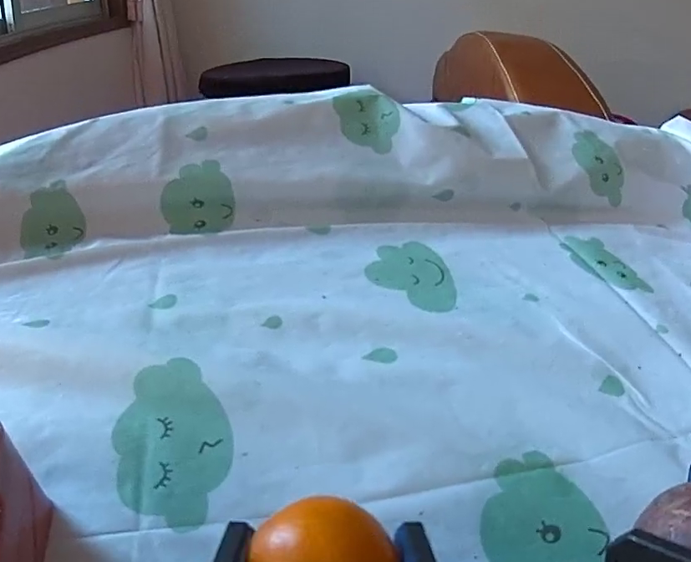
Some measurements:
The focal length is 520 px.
Quick one: pixel column 309, row 452 or pixel column 203, row 273, which is farther out from the camera? -> pixel column 203, row 273
Depth check: which is nearer the camera, pixel column 302, row 208 or pixel column 393, row 59? -> pixel column 302, row 208
Pixel column 554, row 493 or pixel column 526, row 120: which one is nearer the camera? -> pixel column 554, row 493
Say the depth of pixel column 486, row 18. -> 209.0 cm
Work out how far pixel column 393, row 59 is from pixel column 554, row 493. -> 238.0 cm
